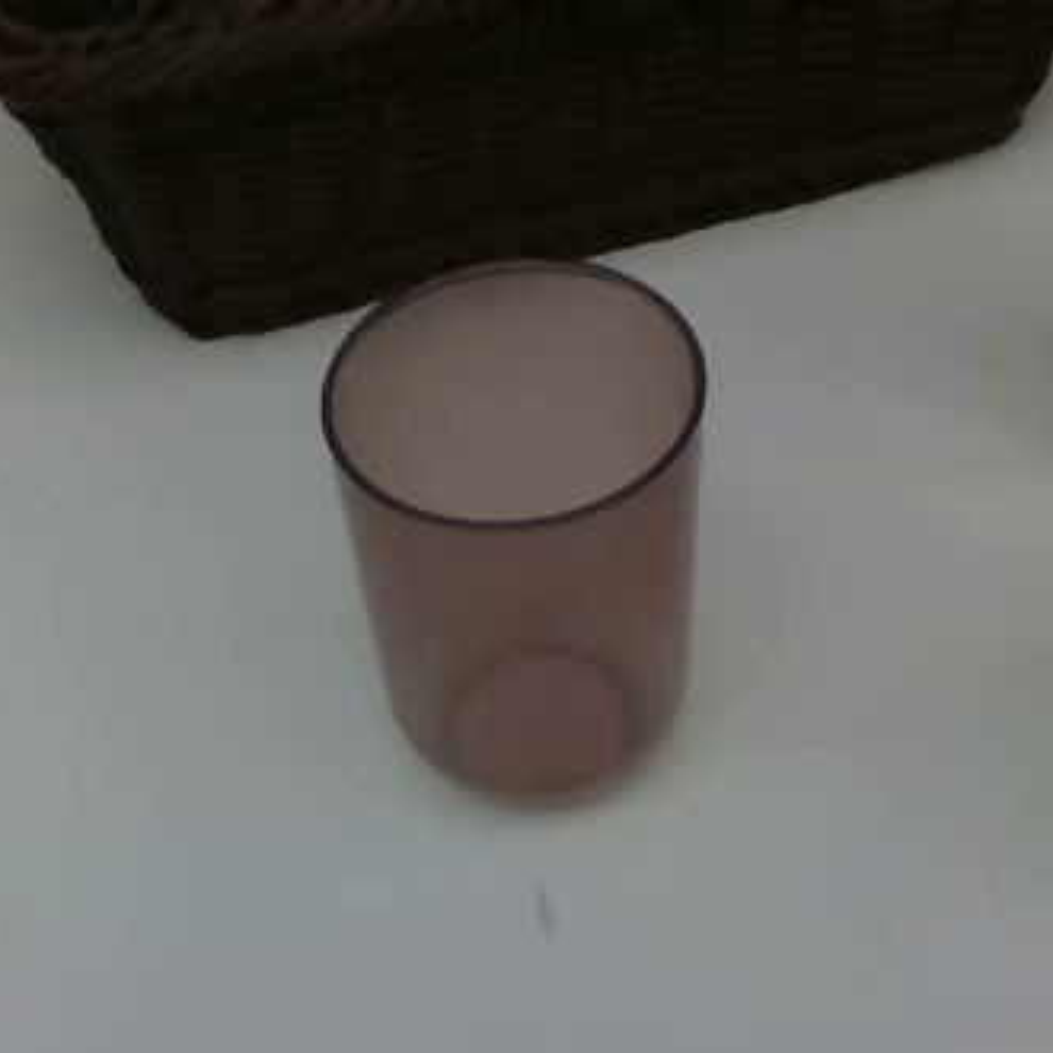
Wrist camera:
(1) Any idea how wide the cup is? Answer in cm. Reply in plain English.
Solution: A grasp on the cup requires a jaw opening of about 6.1 cm.
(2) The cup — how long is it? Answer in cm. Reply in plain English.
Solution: The actual length of the cup is close to 10.5 cm.
